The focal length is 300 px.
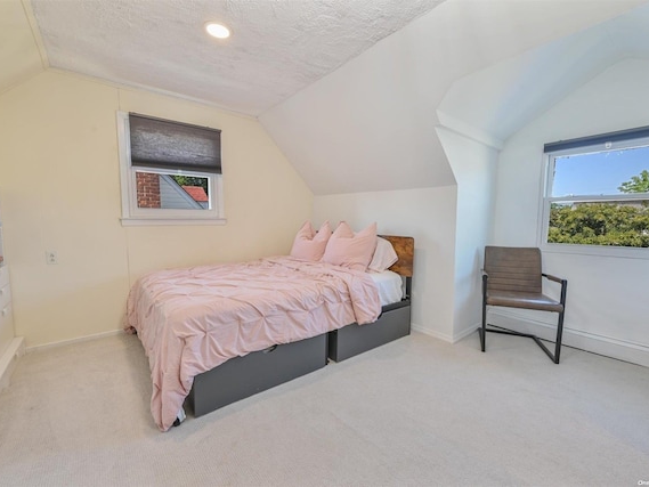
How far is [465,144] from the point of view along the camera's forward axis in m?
2.79

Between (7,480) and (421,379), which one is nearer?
(7,480)

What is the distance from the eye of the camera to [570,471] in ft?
4.67

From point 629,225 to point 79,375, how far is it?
4.50m

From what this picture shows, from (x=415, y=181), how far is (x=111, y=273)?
3.09m

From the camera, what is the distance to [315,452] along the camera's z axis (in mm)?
1486

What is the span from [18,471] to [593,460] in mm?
2722

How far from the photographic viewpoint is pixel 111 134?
2640 millimetres

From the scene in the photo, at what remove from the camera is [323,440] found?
156cm

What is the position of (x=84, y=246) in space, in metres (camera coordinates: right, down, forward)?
(-2.17, 0.03, 2.58)

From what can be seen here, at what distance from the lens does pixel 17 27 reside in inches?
67.8

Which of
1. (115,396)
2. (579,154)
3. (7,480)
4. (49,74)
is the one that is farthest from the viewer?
(579,154)

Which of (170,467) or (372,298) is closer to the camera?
(170,467)

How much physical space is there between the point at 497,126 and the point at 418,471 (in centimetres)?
291

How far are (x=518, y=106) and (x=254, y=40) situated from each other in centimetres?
231

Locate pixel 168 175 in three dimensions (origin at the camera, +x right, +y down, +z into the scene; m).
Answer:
(-1.65, -0.72, 3.04)

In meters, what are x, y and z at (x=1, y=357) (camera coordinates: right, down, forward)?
(-2.29, 0.81, 2.00)

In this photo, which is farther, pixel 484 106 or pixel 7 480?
pixel 484 106

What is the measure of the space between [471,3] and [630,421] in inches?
100

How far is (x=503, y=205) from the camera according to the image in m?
3.22

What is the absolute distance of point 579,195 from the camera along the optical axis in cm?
281

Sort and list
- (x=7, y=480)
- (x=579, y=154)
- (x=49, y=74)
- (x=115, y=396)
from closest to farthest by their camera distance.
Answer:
(x=7, y=480)
(x=115, y=396)
(x=49, y=74)
(x=579, y=154)

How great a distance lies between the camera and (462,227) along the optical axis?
2.87 m
